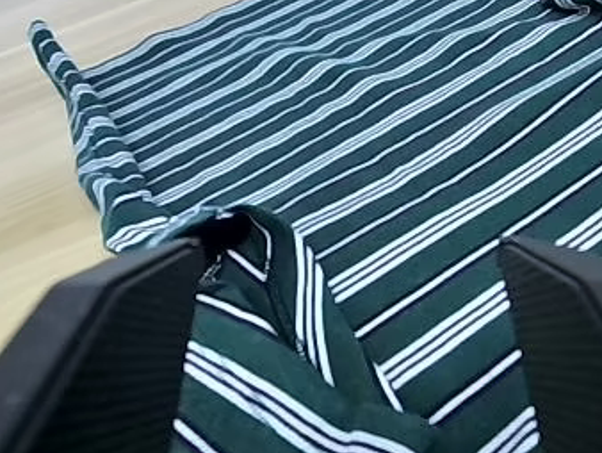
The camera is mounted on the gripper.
### Looking from the camera, how much further away is pixel (369, 188) than pixel (300, 309)? I need it in centimetres.
4.4

### Which of the two, pixel (56, 293) or pixel (355, 266), is further from the camera?
pixel (355, 266)

### Tell me the distance from the viewpoint to pixel (244, 395). I need it in centimetres.
16.0

### What's the depth of pixel (574, 295) in this frame? I need it in centimetres.
7.0

### How far off is pixel (56, 293) from pixel (300, 309)? I need it in centimetres.
11.7

### What is the distance between pixel (574, 295) and pixel (244, 395), measured point to point? I need it in centimetres.
11.2

### Tell me the distance from the viewpoint to pixel (328, 59). I need it in centimetres.
30.9

